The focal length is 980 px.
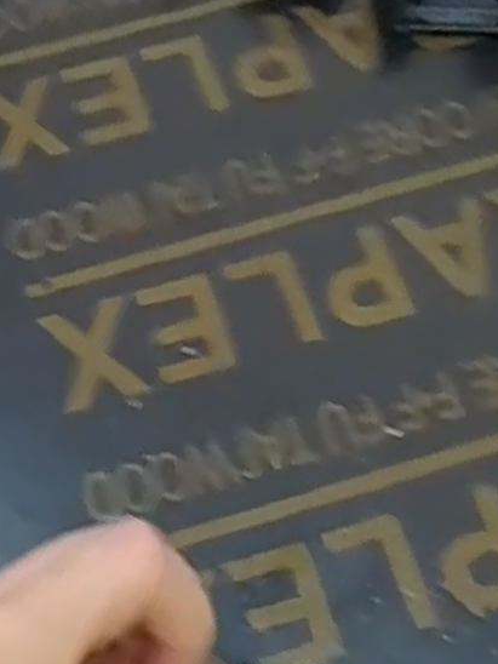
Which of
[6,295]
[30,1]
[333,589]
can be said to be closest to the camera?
[333,589]

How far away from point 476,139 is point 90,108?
0.140m

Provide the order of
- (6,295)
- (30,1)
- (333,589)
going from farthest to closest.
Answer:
1. (30,1)
2. (6,295)
3. (333,589)

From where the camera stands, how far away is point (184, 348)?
327mm

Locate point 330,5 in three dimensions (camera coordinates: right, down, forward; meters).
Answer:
(0.030, -0.124, 0.391)

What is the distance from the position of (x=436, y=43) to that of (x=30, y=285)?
0.180 m

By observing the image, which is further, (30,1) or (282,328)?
(30,1)

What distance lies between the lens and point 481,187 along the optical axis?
36.1 cm

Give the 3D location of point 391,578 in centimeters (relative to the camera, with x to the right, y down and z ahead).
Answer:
(4.3, 7.6, 30.0)

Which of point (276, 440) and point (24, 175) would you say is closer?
point (276, 440)

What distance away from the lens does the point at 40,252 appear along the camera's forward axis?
338 mm

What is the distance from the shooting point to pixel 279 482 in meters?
0.310

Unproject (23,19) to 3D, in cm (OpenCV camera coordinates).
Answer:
(-8.6, -11.8, 37.4)

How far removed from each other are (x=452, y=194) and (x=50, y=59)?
0.511 feet

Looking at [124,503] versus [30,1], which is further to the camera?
[30,1]

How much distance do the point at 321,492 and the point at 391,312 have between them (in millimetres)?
68

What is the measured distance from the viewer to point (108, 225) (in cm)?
34.5

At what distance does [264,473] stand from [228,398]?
0.028 metres

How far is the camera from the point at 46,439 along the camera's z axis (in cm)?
31.0

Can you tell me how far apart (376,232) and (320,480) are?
93 mm

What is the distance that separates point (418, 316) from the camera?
33.9 cm

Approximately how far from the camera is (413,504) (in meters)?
0.311

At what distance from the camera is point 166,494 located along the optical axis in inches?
11.91
